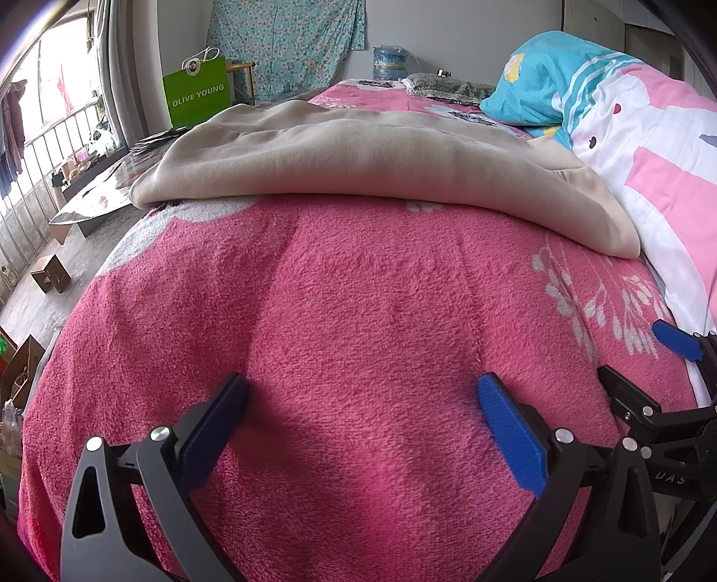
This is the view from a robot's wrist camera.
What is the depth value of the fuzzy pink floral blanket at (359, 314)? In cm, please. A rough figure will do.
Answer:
I'd say 13 centimeters.
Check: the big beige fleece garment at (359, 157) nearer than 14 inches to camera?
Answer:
yes
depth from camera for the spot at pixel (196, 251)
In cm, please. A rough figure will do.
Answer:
Maybe 15 centimeters.
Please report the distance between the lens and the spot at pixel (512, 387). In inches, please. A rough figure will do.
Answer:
It's roughly 4 inches from the lens.
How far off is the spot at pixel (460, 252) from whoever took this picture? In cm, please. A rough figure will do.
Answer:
Depth: 16 centimeters.
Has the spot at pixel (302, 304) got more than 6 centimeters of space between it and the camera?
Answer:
yes
